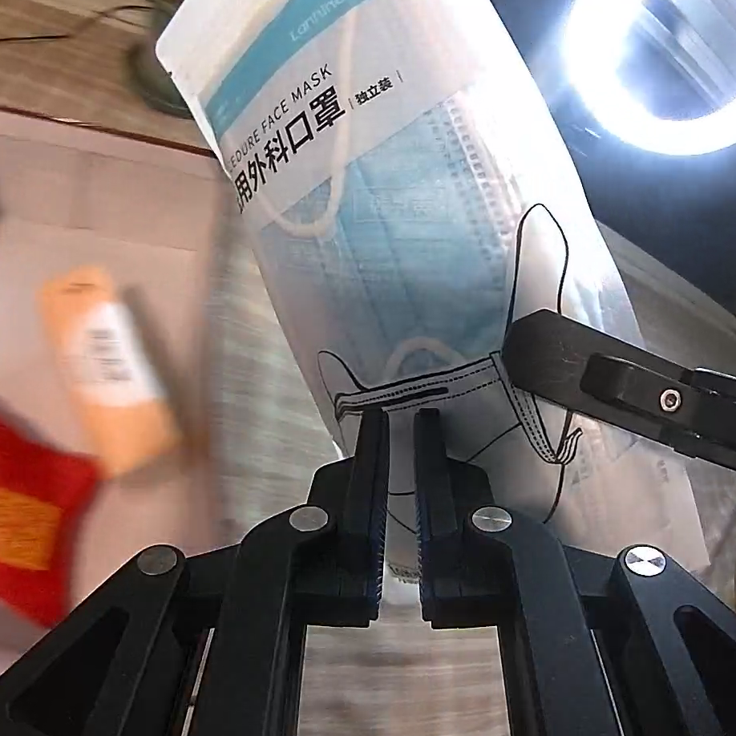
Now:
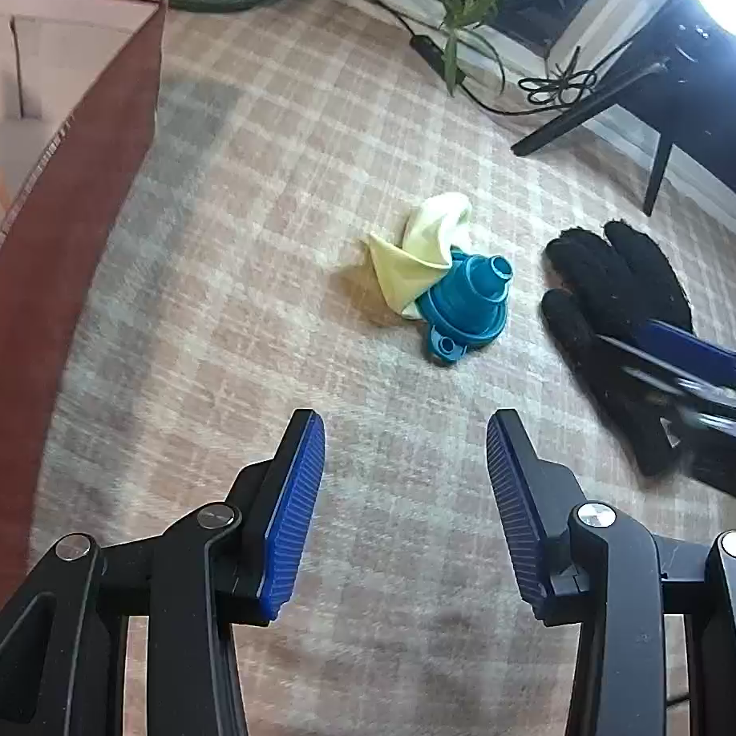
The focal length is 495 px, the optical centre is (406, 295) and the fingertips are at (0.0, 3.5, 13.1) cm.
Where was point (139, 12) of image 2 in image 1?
[203, 162]
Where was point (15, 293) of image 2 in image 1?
[199, 408]
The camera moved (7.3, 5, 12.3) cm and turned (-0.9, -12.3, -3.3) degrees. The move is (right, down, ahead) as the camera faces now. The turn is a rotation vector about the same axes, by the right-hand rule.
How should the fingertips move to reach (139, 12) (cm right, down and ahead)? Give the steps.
In image 1: (203, 162)
Lens distortion: too large to triangulate
Depth by eye ~ 18.9 cm
Right of the camera ~ -13.3 cm
Down from the camera ~ -14.1 cm
From the fingertips = (right, down, depth) - fingertips = (-13.3, -14.1, 18.9) - (0.0, 3.5, 13.1) = (-13.3, -17.6, 5.8) cm
Would the fingertips close on that exact spot? no
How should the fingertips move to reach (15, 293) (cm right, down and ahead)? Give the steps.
In image 1: (199, 408)
Lens distortion: too large to triangulate
Depth by eye ~ 12.2 cm
Right of the camera ~ -12.6 cm
Down from the camera ~ -0.1 cm
From the fingertips = (right, down, depth) - fingertips = (-12.6, -0.1, 12.2) - (0.0, 3.5, 13.1) = (-12.6, -3.6, -0.9) cm
Would the fingertips close on that exact spot? no
